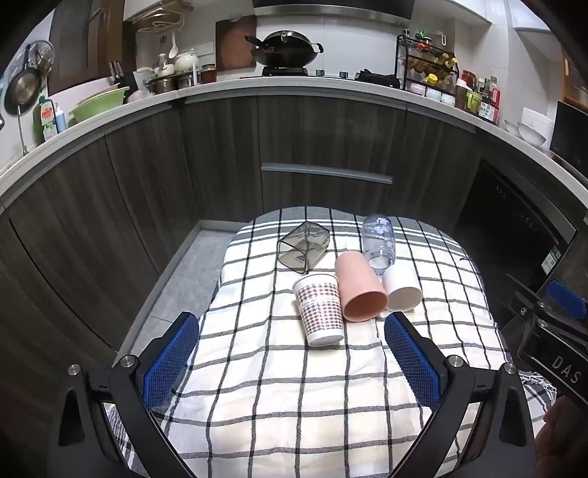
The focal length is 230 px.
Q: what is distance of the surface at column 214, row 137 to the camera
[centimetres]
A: 88.4 cm or so.
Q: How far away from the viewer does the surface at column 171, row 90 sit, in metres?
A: It's roughly 1.036 m from the lens.
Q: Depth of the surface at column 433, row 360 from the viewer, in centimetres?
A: 6.5 cm, roughly.
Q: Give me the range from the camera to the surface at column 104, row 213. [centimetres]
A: Around 53.2 cm.
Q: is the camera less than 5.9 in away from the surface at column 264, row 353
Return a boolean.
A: False
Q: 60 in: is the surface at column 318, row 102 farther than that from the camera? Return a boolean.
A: False
